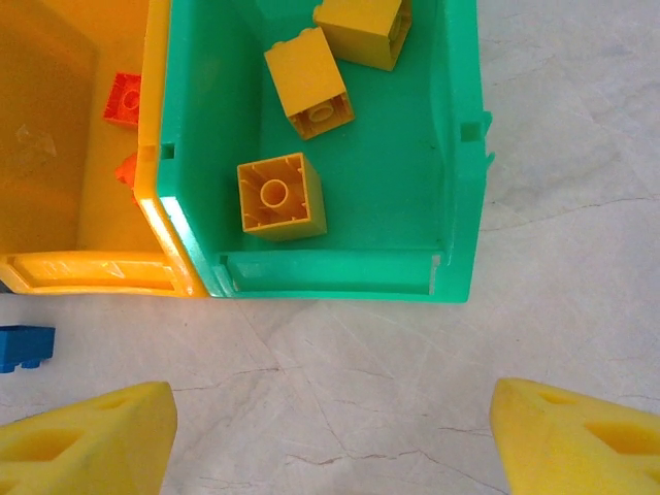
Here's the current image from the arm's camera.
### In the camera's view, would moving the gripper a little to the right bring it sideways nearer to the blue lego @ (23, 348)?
no

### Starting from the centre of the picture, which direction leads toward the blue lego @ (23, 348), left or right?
left

